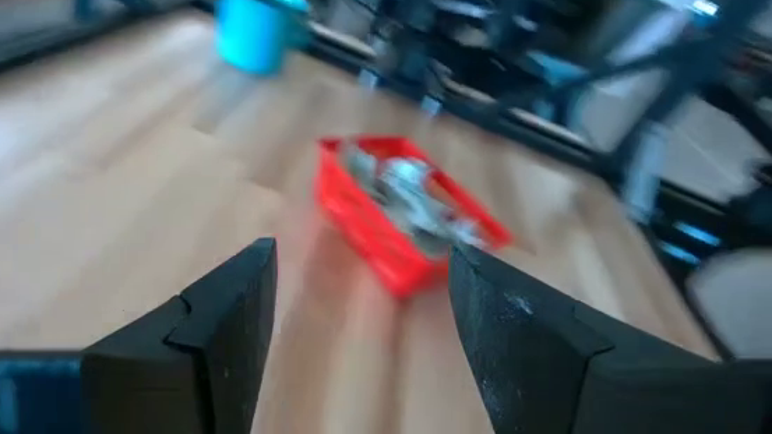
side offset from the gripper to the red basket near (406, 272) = 47 mm right
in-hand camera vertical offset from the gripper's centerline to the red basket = 118 mm down
